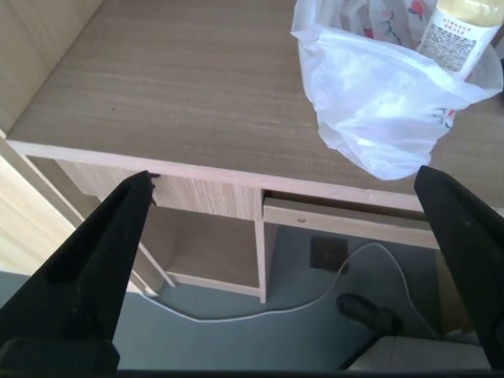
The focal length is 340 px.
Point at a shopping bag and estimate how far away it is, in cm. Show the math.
Location: (397, 95)
Opposite edges: (305, 90), (501, 90)
Apparent size = 501 − 305 = 196 px
Real size ≈ 19.4 cm
Depth = focal length × real size / apparent size = 340 × 19.4 / 196 = 33.7 cm
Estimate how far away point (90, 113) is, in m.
0.436
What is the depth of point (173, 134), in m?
0.413
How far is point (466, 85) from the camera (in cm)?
31.3
